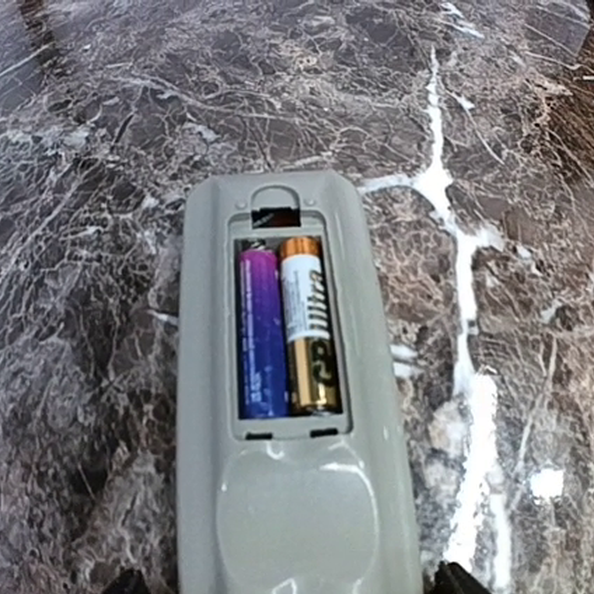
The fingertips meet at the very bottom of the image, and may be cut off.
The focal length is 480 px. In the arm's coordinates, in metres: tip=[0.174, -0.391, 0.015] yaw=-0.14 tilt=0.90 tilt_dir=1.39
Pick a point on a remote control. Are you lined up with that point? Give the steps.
Remote control: at (297, 463)
Going straight down, the gripper lands at: (294, 592)
Error right in the picture ≈ 0.000 m
Error up in the picture ≈ 0.025 m
Picture right, in the arm's axes = (cos(yaw), sin(yaw)) = (cos(-0.14), sin(-0.14)) = (0.990, -0.140)
Picture up, in the arm's axes = (-sin(yaw), cos(yaw)) = (0.140, 0.990)
Move = error right × picture right + error up × picture up = 0.000 × (0.990, -0.140) + 0.025 × (0.140, 0.990) = (0.004, 0.025) m
Target = tip + move = (0.174, -0.391) + (0.004, 0.025) = (0.178, -0.366) m
Length of the move = √(0.004² + 0.025²) = 0.025 m
Lined up (within 0.02 m)? 0.025 ≥ 0.02, so no
